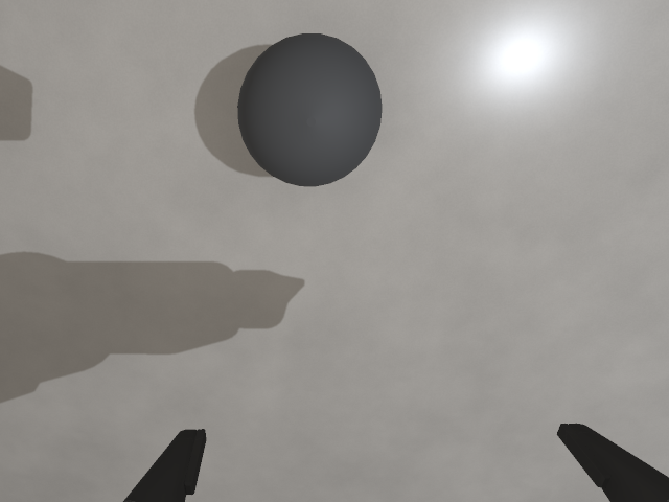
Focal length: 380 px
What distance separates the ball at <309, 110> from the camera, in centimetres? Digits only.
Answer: 12.6
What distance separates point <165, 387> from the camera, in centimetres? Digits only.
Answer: 23.9
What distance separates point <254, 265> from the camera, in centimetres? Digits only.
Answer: 20.9
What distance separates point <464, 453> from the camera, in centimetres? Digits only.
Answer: 28.2
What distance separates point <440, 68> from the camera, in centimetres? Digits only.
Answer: 17.7
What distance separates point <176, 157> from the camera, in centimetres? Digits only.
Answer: 18.1
